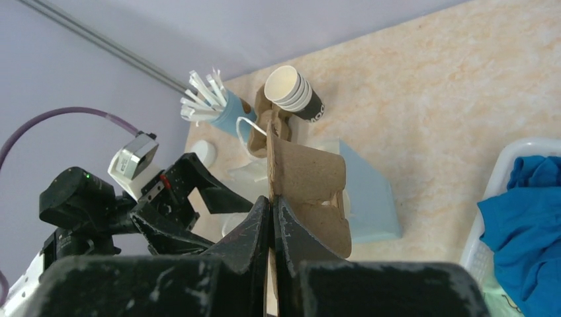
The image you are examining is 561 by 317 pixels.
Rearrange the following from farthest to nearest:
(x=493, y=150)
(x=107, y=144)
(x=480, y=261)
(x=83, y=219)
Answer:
(x=107, y=144), (x=493, y=150), (x=480, y=261), (x=83, y=219)

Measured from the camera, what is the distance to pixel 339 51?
0.778 metres

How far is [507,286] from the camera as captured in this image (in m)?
0.380

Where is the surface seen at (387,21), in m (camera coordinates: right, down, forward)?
(0.263, -0.344, 0.701)

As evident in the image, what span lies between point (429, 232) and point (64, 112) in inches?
37.69

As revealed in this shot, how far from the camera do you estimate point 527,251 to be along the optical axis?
363 mm

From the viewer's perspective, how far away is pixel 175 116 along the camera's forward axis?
3.632 ft

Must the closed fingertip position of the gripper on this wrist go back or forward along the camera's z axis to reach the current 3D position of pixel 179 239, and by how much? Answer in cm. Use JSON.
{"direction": "forward", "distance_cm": 17.7}

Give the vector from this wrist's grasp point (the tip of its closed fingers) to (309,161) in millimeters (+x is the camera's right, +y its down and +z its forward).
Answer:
(22, -20, 27)

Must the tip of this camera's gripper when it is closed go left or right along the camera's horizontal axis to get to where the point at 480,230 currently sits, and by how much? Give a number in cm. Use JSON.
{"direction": "right", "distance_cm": 28.0}

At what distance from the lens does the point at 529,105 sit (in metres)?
0.491

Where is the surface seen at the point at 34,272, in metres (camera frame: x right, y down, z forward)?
(-0.337, 0.154, 0.387)

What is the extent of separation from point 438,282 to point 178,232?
0.334 m

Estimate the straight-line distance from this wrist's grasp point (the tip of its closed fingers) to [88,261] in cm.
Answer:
11.8

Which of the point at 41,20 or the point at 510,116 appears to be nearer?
the point at 510,116

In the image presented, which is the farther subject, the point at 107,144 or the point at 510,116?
the point at 107,144

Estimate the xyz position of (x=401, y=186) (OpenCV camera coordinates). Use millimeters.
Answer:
(243, 53, 574)

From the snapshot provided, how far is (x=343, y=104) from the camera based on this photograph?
71.5 centimetres

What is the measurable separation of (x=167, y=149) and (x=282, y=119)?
1.739 ft

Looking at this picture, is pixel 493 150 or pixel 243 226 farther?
pixel 493 150

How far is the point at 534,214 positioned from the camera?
34.8 cm

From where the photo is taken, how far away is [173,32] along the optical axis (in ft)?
2.760

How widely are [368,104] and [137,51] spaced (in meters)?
0.779

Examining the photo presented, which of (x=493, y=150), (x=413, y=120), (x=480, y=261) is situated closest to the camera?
(x=480, y=261)

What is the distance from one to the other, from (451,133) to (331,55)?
38.8 cm

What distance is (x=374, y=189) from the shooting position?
0.458 meters

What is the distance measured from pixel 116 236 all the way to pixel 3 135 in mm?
398
